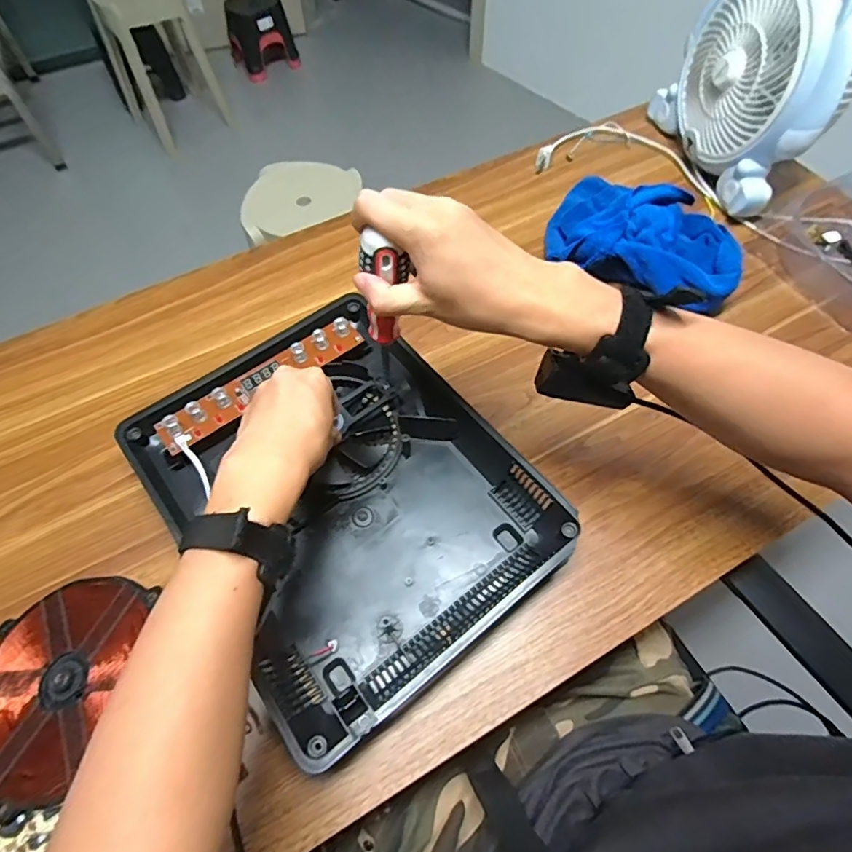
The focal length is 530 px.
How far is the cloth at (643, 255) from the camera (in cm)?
62.1
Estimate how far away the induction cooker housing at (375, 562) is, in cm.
47.2
